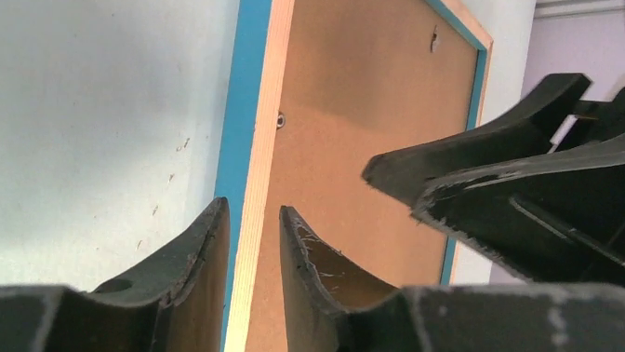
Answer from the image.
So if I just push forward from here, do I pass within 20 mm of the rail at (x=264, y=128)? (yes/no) yes
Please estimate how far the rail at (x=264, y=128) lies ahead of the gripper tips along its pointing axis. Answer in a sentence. Counting only the direction the gripper points, the rail at (x=264, y=128) is ahead of the jaw tips by 46 mm.
